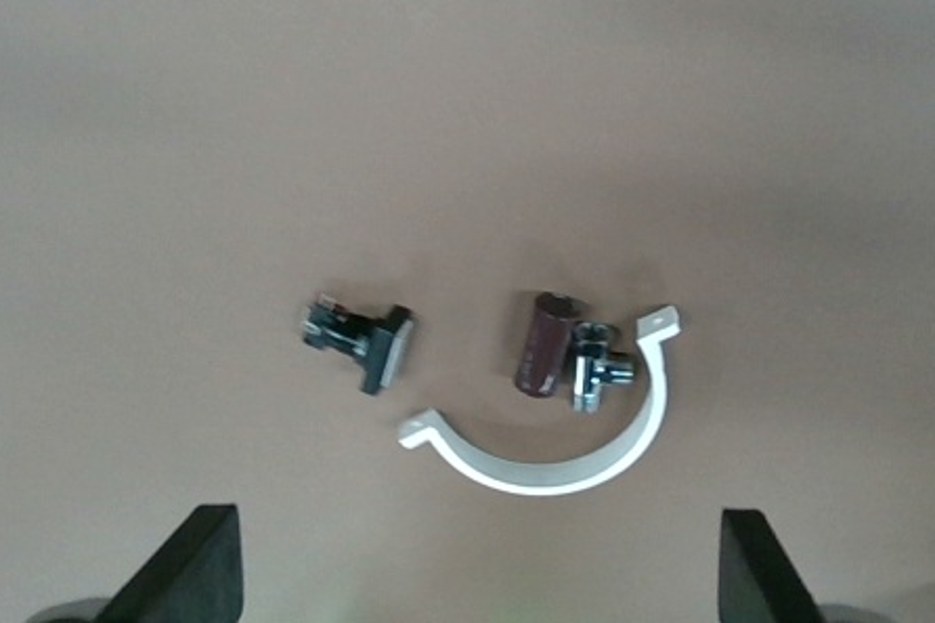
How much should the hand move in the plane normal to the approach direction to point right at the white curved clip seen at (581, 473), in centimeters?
You'd move 4.4cm to the right and 12.5cm down.
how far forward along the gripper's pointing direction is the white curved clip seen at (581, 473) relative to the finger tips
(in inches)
About 14.8in along the axis.
